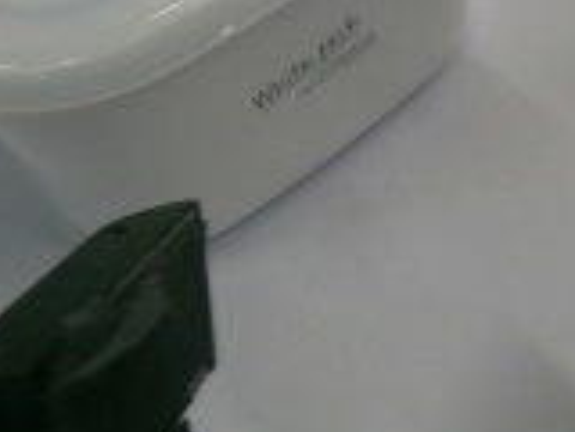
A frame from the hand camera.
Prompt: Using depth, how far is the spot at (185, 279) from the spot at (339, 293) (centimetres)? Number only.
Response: 7.9

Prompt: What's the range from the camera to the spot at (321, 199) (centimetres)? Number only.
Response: 17.8

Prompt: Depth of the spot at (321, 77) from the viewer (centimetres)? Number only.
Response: 15.8

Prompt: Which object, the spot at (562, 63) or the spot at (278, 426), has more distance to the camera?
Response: spot at (562, 63)

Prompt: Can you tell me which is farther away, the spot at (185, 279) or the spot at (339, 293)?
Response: spot at (339, 293)

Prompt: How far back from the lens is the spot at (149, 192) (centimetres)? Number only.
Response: 15.7

